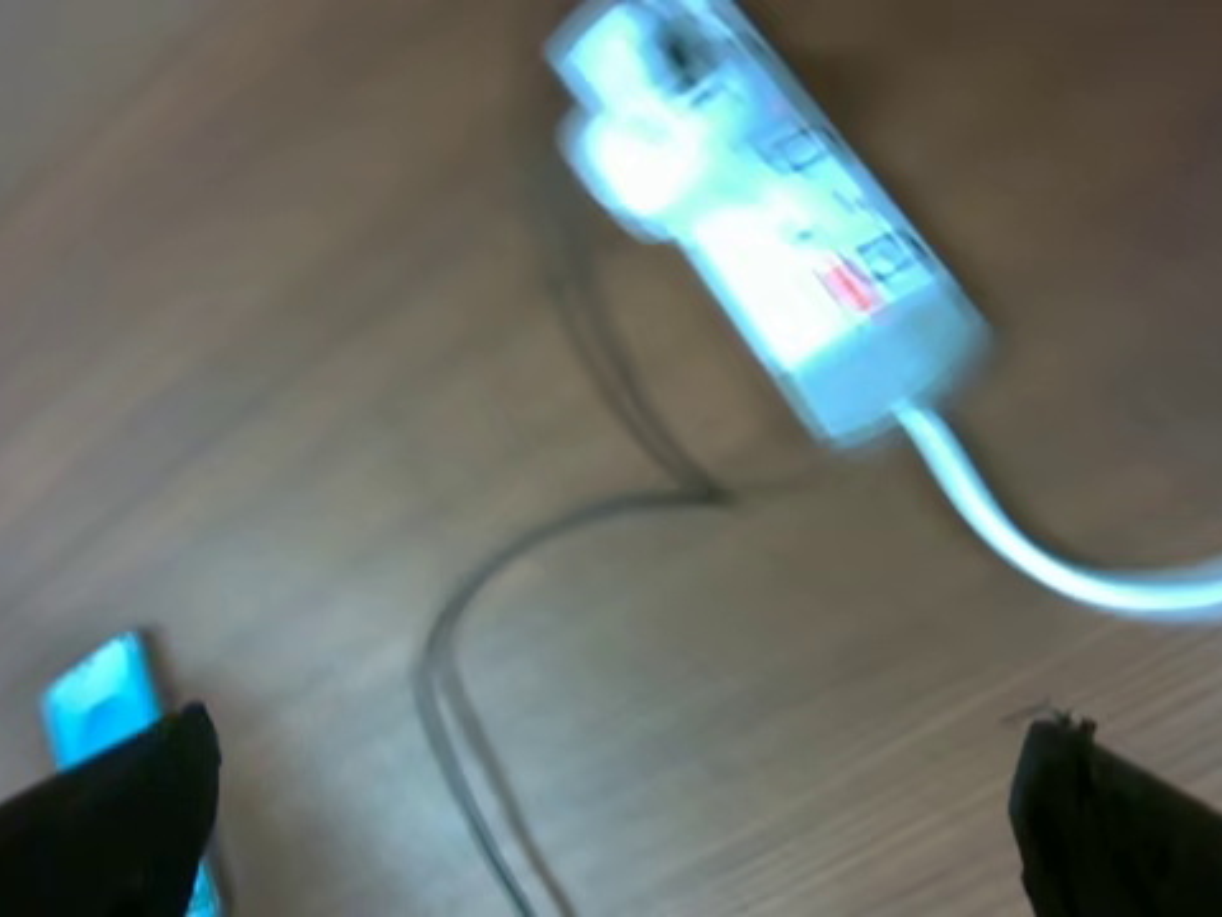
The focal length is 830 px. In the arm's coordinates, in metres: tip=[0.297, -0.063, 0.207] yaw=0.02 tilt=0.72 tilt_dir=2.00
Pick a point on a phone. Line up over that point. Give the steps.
Phone: at (103, 709)
Where the gripper would land: (820, 679)
Error right in the image ≈ -0.345 m
Error up in the image ≈ -0.021 m
Image right, in the arm's axes = (cos(yaw), sin(yaw)) = (cos(0.02), sin(0.02)) = (1.000, 0.020)
Image up, in the arm's axes = (-sin(yaw), cos(yaw)) = (-0.020, 1.000)
Move = error right * image right + error up * image up = -0.345 * (1.000, 0.020) + (-0.021) * (-0.020, 1.000) = (-0.345, -0.028) m
Target = tip + move = (0.297, -0.063) + (-0.345, -0.028) = (-0.048, -0.091) m
Distance to move = sqrt((-0.345)^2 + (-0.028)^2) = 0.346 m
Lined up already (within 0.02 m)? 0.346 >= 0.02, so no
